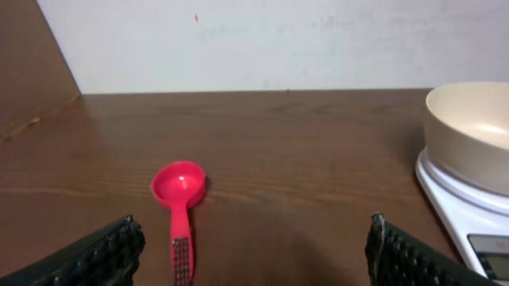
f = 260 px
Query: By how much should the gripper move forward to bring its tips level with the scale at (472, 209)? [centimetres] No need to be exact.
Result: 14 cm
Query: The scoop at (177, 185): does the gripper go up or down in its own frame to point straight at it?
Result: down
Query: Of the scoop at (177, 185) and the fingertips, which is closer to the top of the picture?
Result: the scoop at (177, 185)
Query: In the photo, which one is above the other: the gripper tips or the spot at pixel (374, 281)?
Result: the gripper tips
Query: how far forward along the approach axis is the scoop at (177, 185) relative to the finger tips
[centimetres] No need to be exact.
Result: 21 cm
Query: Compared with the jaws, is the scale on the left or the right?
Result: right
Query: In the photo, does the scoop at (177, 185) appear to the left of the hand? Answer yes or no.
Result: yes
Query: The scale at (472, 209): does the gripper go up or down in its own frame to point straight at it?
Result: down
